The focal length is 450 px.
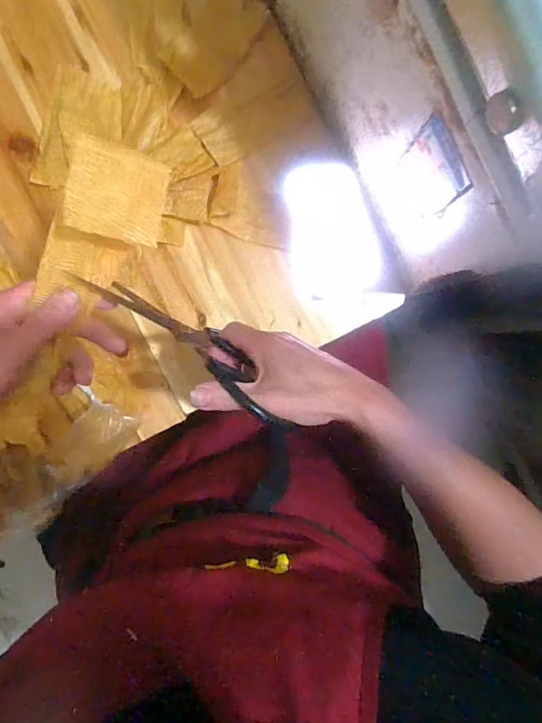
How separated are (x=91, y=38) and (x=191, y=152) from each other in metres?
0.206

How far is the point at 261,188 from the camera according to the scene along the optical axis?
23.27 inches

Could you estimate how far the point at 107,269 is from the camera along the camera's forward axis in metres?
0.355

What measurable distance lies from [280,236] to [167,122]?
0.655 ft

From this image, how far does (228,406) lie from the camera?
361mm

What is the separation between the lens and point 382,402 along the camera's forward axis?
15.18 inches

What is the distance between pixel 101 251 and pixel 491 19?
0.298 meters

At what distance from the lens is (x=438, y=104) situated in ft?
1.127

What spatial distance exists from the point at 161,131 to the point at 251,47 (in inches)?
6.39

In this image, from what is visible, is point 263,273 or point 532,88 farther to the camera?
point 263,273

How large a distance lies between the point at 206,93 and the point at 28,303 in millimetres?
392

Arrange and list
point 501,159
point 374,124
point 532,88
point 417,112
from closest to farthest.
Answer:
point 532,88 < point 501,159 < point 417,112 < point 374,124

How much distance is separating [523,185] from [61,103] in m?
0.552

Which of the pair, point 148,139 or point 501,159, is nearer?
point 501,159

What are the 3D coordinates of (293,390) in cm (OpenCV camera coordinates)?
(1.9, 2.4, 36.9)

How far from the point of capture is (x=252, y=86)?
58.0 cm

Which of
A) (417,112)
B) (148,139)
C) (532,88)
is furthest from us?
(148,139)

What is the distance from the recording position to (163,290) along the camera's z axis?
0.598 m

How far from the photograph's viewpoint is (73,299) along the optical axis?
1.124 feet

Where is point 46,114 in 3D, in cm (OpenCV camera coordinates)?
(-28.9, -31.9, 57.6)

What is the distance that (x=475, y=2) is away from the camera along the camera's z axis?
0.264m

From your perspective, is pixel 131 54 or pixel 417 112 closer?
pixel 417 112

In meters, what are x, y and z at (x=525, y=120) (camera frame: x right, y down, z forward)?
(0.150, -0.142, 0.264)
